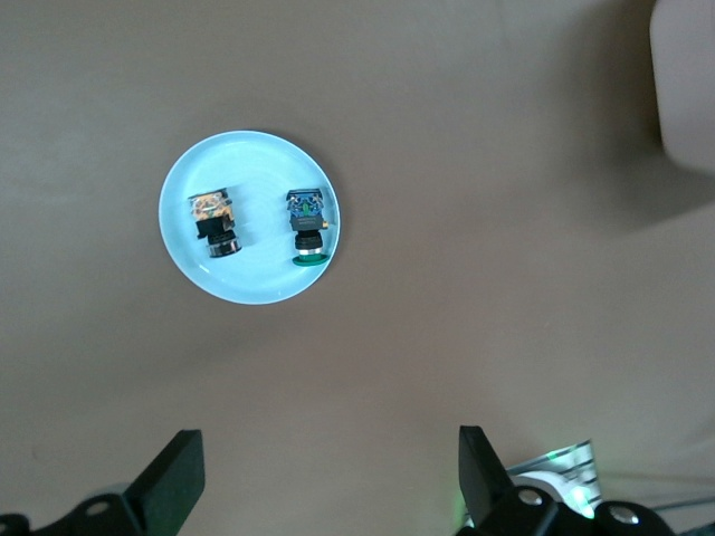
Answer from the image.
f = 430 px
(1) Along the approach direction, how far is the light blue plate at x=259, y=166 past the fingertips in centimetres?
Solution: 29.6 cm.
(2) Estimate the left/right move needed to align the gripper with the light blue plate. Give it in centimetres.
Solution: 9.5 cm left.
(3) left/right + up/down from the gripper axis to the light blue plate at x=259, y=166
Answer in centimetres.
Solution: 9.5 cm left; 14.6 cm up.
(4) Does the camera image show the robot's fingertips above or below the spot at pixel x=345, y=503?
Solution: Above.
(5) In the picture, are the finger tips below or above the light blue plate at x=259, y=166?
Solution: Below.
